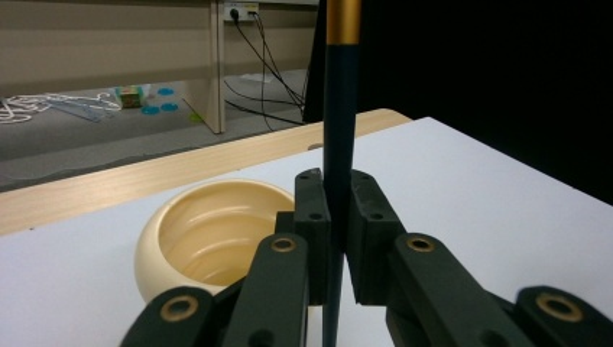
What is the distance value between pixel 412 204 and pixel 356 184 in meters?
0.291

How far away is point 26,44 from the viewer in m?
1.125

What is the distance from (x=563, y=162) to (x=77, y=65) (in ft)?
5.542

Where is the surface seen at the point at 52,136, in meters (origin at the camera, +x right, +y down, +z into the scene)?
(-1.261, -0.185, 1.546)

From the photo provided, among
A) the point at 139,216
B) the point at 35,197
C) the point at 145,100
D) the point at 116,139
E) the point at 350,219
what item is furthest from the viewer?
the point at 145,100

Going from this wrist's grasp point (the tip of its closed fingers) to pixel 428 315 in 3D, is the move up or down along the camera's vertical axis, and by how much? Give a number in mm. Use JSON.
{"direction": "down", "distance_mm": 17}

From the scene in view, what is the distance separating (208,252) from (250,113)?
185.5 centimetres

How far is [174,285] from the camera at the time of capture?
0.140m

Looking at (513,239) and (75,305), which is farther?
(513,239)

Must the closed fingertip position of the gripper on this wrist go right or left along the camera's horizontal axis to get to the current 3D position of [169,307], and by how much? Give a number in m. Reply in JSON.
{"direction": "left", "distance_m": 0.034}

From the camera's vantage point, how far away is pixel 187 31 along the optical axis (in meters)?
1.395

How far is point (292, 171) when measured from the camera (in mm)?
396

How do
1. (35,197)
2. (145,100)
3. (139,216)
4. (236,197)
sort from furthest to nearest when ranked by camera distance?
(145,100) > (35,197) > (139,216) > (236,197)

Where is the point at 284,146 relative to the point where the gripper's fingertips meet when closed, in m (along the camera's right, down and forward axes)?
(-0.044, -0.049, 0.367)

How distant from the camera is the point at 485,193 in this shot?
0.406 meters

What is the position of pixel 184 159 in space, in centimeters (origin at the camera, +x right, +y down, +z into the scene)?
(-16.6, -1.9, 42.5)

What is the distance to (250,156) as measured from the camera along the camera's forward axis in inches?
17.64

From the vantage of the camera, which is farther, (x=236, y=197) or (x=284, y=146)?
(x=284, y=146)

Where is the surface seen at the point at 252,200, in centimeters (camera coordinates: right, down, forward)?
(-3.6, 1.8, 21.1)

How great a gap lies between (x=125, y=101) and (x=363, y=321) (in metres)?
2.036

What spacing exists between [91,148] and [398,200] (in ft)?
5.330

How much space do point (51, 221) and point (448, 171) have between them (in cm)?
47.5

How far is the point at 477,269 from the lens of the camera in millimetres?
299

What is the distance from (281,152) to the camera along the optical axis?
46.7 cm

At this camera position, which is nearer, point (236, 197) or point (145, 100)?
point (236, 197)

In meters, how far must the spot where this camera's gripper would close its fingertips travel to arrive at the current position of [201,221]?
0.129

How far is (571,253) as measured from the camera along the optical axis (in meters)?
0.331
